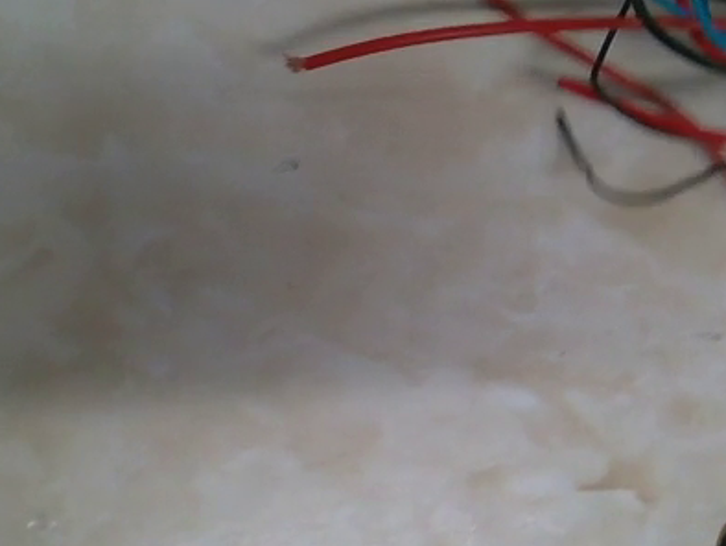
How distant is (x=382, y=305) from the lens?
19.4 centimetres

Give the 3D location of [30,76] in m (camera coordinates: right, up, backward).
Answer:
(-0.081, 0.048, -0.174)

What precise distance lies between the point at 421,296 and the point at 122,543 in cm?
9.8

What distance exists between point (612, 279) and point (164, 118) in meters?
0.132

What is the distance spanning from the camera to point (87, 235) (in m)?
0.176

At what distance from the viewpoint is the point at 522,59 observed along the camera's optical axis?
0.683 ft

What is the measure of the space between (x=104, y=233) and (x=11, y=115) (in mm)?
36

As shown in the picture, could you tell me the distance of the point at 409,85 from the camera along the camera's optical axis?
0.199 m

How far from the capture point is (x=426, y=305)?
19.7 cm

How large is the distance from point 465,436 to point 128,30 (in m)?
0.137

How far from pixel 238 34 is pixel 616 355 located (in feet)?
0.452

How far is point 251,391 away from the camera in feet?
0.602

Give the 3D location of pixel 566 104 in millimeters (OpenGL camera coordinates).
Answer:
(59, 49, -211)

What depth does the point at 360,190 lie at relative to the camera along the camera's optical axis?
19.4cm

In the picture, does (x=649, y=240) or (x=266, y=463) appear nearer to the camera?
(x=266, y=463)

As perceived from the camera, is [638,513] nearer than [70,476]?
No

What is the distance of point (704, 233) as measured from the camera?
22.1cm

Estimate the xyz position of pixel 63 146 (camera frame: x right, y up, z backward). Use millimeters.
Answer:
(-73, 31, -175)

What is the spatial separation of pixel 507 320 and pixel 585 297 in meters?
0.025

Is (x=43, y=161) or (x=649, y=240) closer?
(x=43, y=161)

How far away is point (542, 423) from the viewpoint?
0.203 metres
